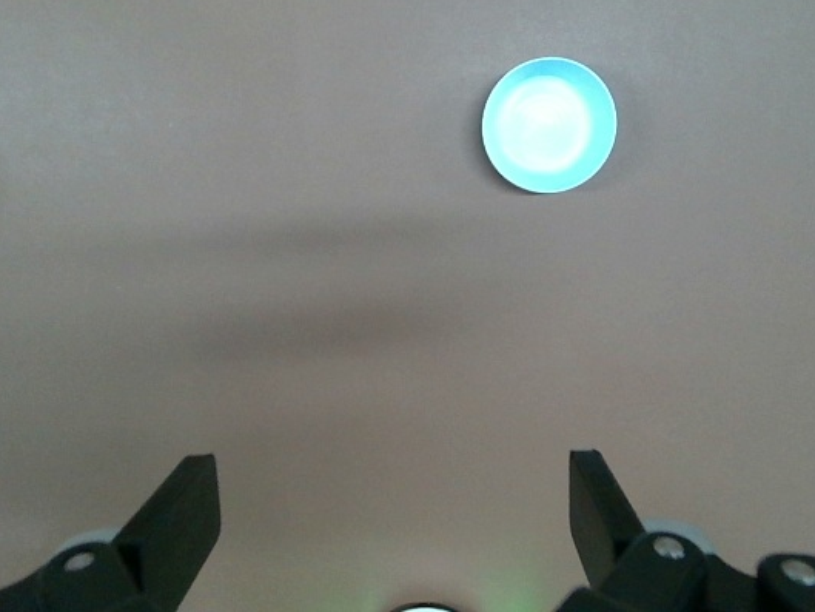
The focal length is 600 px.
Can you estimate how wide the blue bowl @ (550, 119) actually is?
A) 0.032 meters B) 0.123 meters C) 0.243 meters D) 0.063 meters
B
